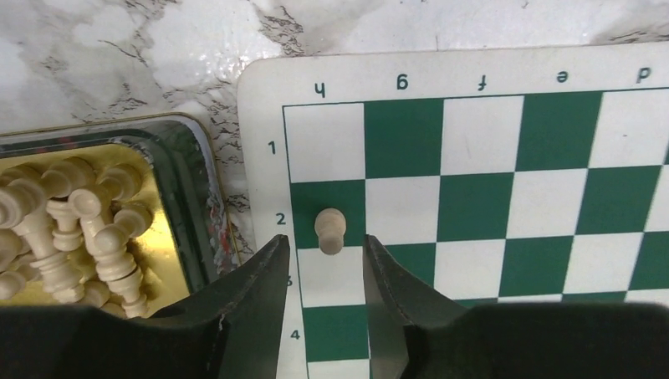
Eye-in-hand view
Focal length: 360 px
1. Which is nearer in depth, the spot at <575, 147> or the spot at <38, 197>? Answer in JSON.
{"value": "spot at <38, 197>"}
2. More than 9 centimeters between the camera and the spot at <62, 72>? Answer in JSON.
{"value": true}
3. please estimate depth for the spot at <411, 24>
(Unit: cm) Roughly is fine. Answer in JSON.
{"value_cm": 16}
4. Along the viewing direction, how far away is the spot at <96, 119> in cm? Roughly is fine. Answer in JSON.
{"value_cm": 17}
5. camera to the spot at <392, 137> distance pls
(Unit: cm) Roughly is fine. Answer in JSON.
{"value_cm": 17}
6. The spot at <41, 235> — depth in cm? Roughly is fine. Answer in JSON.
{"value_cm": 17}
